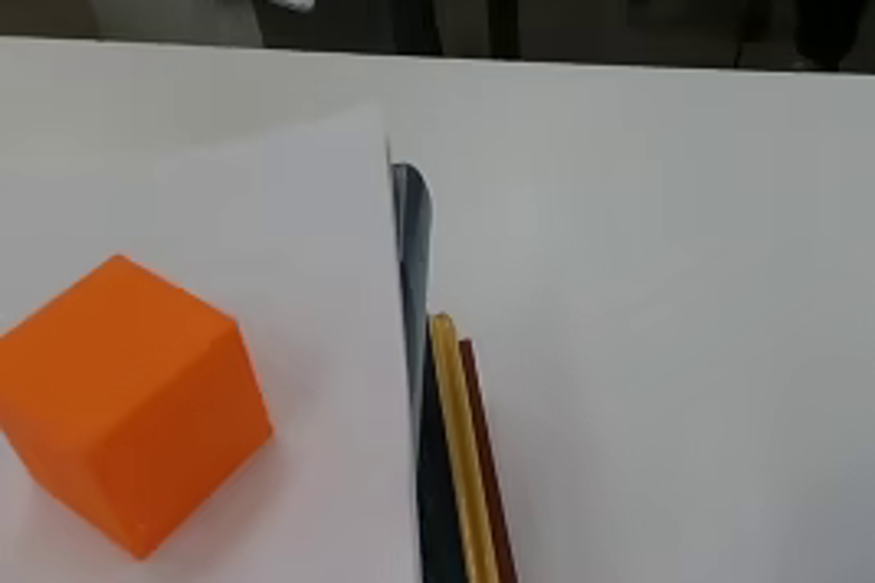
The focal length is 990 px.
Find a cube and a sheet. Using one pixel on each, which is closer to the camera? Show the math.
Cube: pixel (129, 397), depth ≈ 24.8 cm
Sheet: pixel (309, 309), depth ≈ 32.7 cm
Depths: 24.8 < 32.7
Answer: cube
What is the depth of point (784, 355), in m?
0.530
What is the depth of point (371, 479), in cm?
28.0
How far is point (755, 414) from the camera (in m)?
0.504
